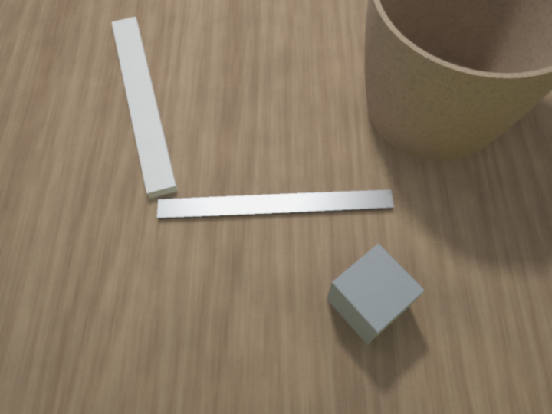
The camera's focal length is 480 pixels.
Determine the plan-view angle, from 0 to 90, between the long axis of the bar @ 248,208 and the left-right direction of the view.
Approx. 2°.
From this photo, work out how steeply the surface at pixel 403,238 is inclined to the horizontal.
Approx. 0°.
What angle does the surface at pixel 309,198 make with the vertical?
Approx. 90°.
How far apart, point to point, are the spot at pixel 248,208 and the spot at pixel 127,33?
Approx. 0.207 meters.
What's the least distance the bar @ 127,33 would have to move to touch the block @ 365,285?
Approx. 0.140 meters.
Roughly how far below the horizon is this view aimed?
Approx. 65°.
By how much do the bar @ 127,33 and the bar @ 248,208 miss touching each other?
Approx. 0.005 meters.
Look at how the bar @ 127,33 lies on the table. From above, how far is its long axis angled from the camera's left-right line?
Approx. 73°.
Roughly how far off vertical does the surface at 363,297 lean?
Approx. 90°.
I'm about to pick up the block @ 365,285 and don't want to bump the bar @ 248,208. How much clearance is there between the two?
Approx. 0.041 meters.
